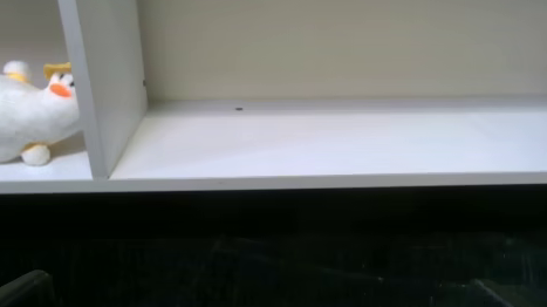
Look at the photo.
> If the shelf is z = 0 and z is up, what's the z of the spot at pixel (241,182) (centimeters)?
The spot at pixel (241,182) is 0.0 centimetres above the shelf.
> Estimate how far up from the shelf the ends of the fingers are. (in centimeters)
The fingertips are 8.6 centimetres off the shelf.
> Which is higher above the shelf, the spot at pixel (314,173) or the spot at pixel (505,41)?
The one that's higher is the spot at pixel (505,41).
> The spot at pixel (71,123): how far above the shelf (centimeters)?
Measured up from the shelf, the spot at pixel (71,123) is at 3.4 centimetres.
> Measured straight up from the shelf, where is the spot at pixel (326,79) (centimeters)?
Relative to the shelf, the height of the spot at pixel (326,79) is 2.2 centimetres.
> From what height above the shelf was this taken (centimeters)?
The camera is 16.1 centimetres above the shelf.
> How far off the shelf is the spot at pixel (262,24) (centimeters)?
Measured up from the shelf, the spot at pixel (262,24) is at 9.1 centimetres.
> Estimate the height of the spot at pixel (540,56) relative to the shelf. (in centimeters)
Relative to the shelf, the height of the spot at pixel (540,56) is 5.0 centimetres.
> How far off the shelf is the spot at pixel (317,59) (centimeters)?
The spot at pixel (317,59) is 4.9 centimetres above the shelf.
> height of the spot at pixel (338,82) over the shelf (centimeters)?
Relative to the shelf, the height of the spot at pixel (338,82) is 1.8 centimetres.
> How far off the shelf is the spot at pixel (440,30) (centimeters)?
Measured up from the shelf, the spot at pixel (440,30) is at 8.3 centimetres.
